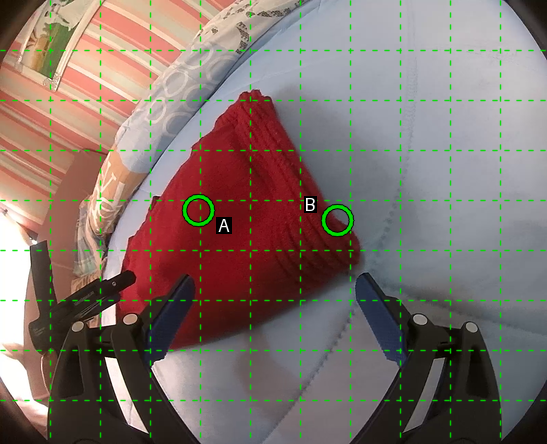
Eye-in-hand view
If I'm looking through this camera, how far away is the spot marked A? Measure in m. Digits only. 0.185
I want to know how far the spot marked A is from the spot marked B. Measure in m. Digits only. 0.125
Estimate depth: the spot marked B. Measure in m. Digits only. 0.115
